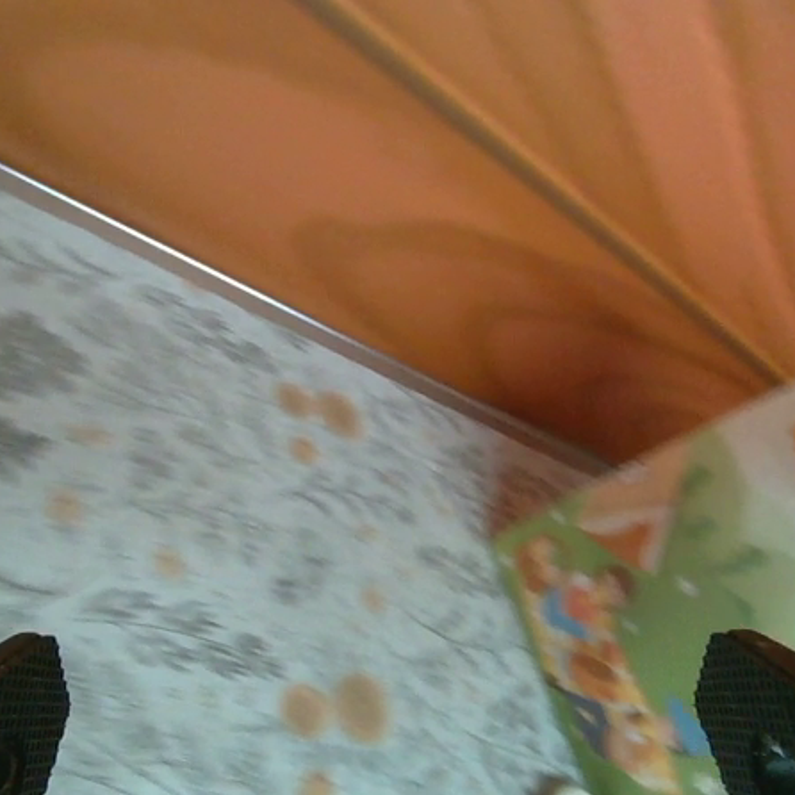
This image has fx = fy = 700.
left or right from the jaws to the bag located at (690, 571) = Right.
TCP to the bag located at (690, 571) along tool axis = 26.9 cm.
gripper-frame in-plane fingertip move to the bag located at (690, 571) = 19.1 cm to the right; 19.4 cm down.
